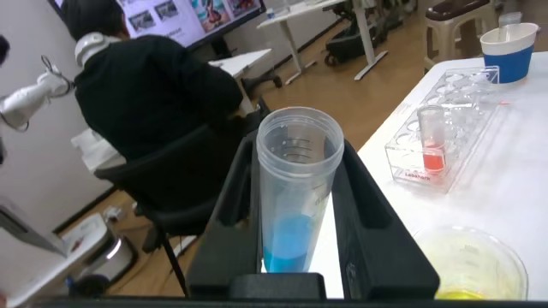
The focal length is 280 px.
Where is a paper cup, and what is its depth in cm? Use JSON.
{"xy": [509, 41], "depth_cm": 46.6}
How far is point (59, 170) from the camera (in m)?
2.486
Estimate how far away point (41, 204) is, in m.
2.439
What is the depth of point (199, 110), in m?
0.997
